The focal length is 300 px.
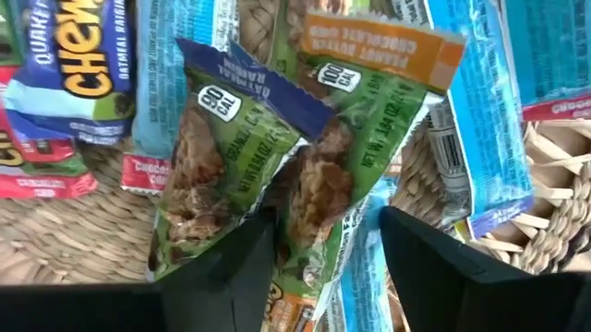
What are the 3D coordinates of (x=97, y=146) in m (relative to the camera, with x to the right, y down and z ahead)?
(-0.077, -0.008, 0.112)

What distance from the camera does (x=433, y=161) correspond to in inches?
5.03

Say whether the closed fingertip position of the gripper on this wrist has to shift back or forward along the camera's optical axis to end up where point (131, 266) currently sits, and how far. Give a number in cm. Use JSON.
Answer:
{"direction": "forward", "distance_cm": 2.3}

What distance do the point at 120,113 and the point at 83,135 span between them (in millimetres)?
13

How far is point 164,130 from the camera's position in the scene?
0.315 ft

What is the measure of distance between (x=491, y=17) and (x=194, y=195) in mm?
108

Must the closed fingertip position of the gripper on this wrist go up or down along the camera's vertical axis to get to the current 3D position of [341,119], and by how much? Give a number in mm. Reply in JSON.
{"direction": "up", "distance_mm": 31}

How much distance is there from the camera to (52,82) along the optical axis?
83 mm

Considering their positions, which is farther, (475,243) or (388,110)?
(475,243)

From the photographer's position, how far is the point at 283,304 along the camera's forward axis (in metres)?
0.10

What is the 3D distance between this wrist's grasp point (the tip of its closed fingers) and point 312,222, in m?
0.02

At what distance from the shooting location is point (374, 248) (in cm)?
10.6

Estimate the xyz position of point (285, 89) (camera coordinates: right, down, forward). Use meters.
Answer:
(-0.004, -0.020, 0.078)

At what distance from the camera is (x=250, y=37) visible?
4.20 inches

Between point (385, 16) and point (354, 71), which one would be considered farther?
point (385, 16)

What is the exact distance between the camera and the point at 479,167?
0.361 feet

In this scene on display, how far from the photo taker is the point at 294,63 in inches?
3.37

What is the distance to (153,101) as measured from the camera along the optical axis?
0.305 feet

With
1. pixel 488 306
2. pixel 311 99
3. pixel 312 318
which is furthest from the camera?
pixel 312 318

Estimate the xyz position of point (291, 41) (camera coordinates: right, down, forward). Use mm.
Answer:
(-3, -36, 87)

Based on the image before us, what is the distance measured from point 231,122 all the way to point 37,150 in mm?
69

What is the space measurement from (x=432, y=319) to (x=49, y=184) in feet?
0.43

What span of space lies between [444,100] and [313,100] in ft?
0.17

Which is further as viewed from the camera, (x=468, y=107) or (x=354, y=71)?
(x=468, y=107)

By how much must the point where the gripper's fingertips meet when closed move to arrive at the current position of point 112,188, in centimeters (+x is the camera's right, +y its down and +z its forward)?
(-8.7, -1.0, 1.1)

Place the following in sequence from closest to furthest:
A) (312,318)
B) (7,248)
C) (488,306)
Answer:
1. (488,306)
2. (312,318)
3. (7,248)

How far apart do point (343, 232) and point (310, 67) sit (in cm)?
4.9
